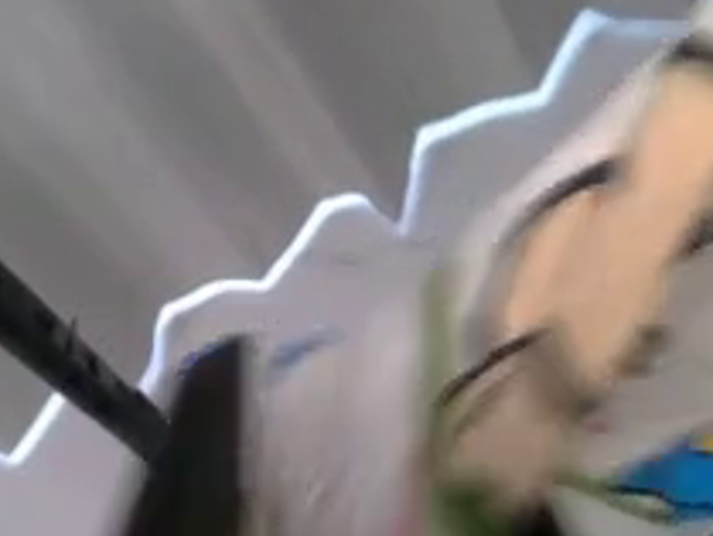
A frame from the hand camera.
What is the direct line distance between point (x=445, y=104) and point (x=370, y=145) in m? Somewhere around 0.11 metres.
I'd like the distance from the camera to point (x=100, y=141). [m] 1.31 metres or so.
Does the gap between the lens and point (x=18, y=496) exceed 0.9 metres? yep
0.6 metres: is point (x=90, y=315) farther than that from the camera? yep
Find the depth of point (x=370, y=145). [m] 1.46 metres or so.
